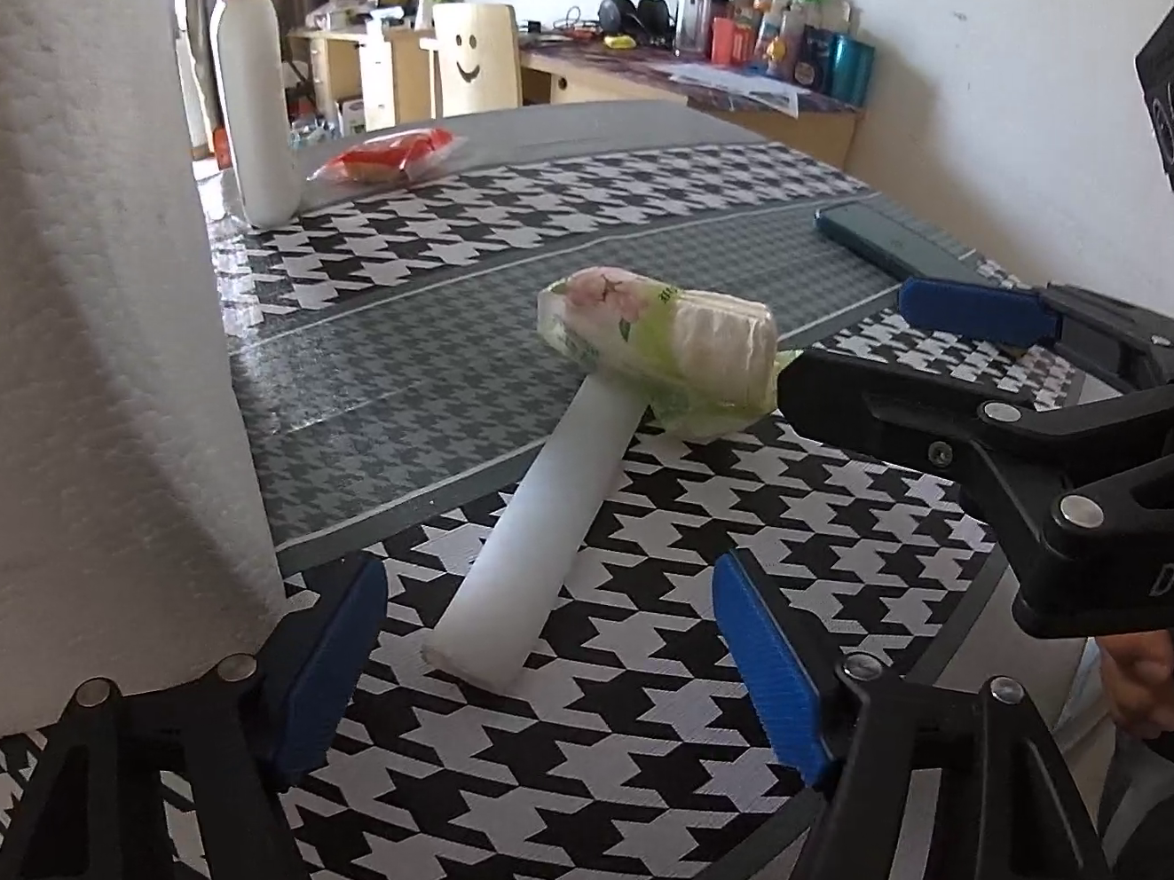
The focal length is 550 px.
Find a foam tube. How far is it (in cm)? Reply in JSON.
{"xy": [482, 640], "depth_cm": 11.5}
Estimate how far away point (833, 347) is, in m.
0.221
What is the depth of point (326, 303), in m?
0.226
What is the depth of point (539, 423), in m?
0.179
